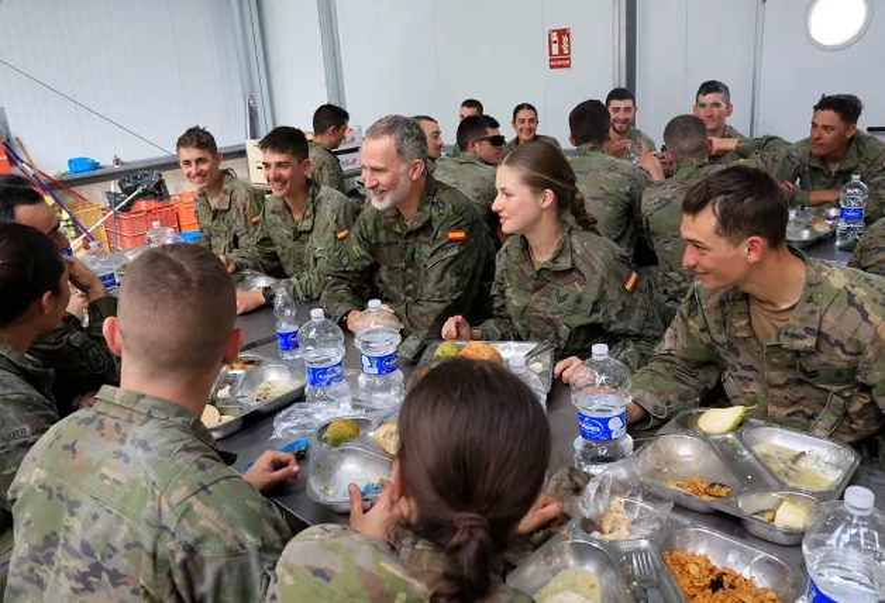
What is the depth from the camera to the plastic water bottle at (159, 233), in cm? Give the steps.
Opposite edges: (146, 233), (176, 233)
Real size across the view ≈ 21.9 cm
Apparent size = 176 − 146 = 30 px
Focal length ≈ 670 px
Distance = focal length × real size / apparent size = 670 × 21.9 / 30 = 489.1 cm
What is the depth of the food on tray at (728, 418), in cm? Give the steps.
Opposite edges: (697, 425), (752, 408)
Real size across the view ≈ 15.4 cm
Apparent size = √((752 − 697)² + (425 − 408)²) = 58 px
Distance = focal length × real size / apparent size = 670 × 15.4 / 58 = 177.9 cm
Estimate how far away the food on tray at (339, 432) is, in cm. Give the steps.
Opposite edges: (322, 439), (359, 426)
Real size across the view ≈ 11.2 cm
Apparent size = √((359 − 322)² + (439 − 426)²) = 39 px
Distance = focal length × real size / apparent size = 670 × 11.2 / 39 = 192.4 cm
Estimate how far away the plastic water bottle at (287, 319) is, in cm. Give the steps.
Opposite edges: (283, 287), (289, 360)
Real size across the view ≈ 28.8 cm
Apparent size = √((289 − 283)² + (360 − 287)²) = 73 px
Distance = focal length × real size / apparent size = 670 × 28.8 / 73 = 264.3 cm
